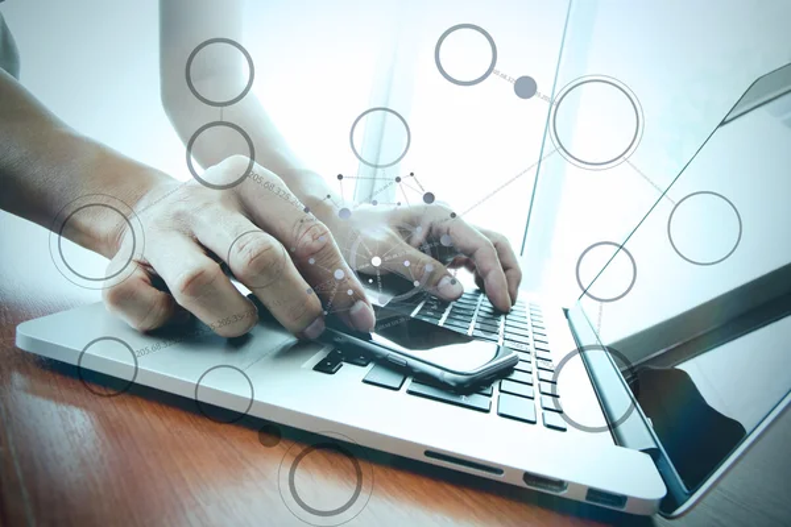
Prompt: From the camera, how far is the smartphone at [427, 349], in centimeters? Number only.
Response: 20.2

